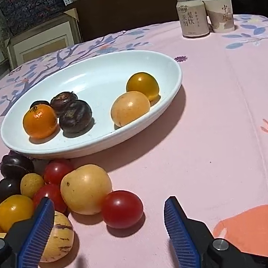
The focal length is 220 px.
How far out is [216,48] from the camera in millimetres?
380

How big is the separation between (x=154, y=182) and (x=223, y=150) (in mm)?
69

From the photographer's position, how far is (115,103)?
0.774 ft

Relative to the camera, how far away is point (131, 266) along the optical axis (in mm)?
131

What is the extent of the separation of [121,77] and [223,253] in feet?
1.047

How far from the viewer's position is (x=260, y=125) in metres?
0.200

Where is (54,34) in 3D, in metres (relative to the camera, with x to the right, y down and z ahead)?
(-0.518, -0.675, 1.323)

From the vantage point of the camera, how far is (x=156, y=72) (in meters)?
0.317

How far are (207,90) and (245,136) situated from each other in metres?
0.098

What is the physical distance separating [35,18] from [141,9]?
2.711ft

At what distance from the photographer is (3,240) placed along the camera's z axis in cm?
6.5

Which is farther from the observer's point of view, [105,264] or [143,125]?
[143,125]

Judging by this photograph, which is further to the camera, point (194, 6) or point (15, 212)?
point (194, 6)

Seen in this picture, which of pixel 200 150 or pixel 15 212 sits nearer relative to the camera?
pixel 15 212

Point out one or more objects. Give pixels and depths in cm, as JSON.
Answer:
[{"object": "paper cup", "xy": [220, 13], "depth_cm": 41.2}, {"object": "drink can", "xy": [192, 17], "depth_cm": 42.5}, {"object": "white oval plate", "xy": [109, 71], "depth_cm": 37.3}]

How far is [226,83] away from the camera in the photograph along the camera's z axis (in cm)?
27.6

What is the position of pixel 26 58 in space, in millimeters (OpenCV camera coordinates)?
(-781, -572, 1447)

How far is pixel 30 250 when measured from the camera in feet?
0.230
